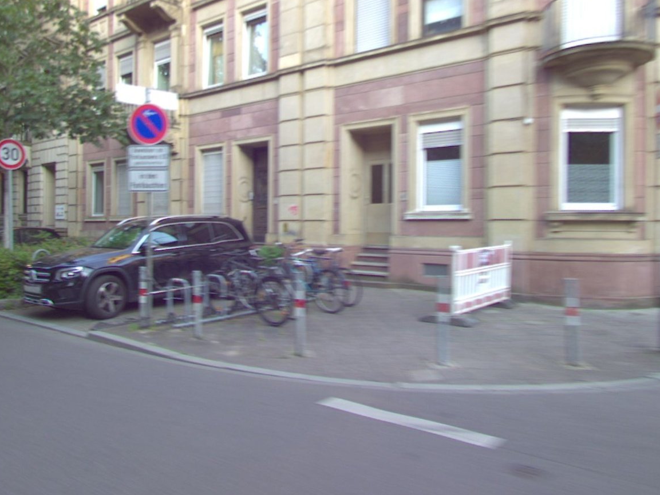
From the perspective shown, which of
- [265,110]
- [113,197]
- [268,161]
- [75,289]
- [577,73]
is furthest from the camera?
[113,197]

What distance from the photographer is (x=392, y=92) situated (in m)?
12.3

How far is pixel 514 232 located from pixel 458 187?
1586 millimetres

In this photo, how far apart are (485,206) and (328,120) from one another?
166 inches

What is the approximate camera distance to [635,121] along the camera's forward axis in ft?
34.1

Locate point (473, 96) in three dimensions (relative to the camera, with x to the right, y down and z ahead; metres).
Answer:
(2.78, -2.87, 11.22)

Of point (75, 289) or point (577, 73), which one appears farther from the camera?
point (577, 73)

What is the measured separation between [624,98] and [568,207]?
6.77ft

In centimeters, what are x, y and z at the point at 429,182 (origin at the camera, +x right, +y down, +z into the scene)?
(205, -133, 1216)

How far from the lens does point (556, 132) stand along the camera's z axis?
1042 cm

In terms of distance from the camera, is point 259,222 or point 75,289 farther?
point 259,222

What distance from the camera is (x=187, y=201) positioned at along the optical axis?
54.5 feet

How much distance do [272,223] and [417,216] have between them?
4121 millimetres

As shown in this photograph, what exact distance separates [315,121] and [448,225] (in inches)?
160

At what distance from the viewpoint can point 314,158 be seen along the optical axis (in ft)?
44.0

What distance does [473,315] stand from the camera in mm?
9359

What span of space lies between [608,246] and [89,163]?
1674 centimetres

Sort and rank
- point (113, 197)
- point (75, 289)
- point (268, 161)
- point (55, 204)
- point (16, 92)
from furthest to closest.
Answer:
point (55, 204) → point (113, 197) → point (268, 161) → point (16, 92) → point (75, 289)

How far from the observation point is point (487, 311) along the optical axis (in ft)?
31.4

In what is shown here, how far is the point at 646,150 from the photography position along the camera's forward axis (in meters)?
10.6

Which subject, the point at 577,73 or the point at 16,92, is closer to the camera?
the point at 16,92

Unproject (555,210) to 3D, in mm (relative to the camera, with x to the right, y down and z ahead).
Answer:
(3904, -632, 10298)

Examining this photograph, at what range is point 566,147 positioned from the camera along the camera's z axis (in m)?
10.5
